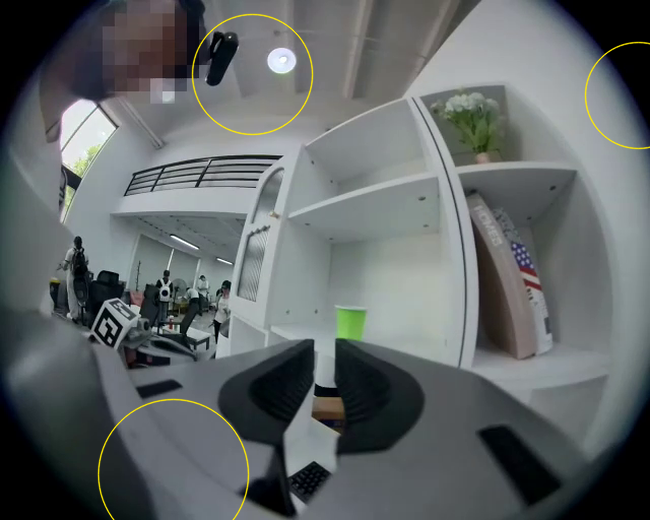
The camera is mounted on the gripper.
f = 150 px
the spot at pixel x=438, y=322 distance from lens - 34.2cm
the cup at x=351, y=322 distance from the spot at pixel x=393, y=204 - 26.7cm
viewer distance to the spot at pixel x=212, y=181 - 232.5cm
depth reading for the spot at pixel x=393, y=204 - 31.3cm
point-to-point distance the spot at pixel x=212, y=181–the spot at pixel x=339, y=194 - 299.3cm
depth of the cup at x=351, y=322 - 29.5cm
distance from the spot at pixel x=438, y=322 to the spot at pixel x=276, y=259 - 47.3cm
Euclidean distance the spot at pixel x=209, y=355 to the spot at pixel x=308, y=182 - 162.5cm
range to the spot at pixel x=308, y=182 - 52.7cm
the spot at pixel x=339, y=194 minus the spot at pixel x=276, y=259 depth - 26.0cm
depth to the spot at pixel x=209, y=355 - 106.7cm
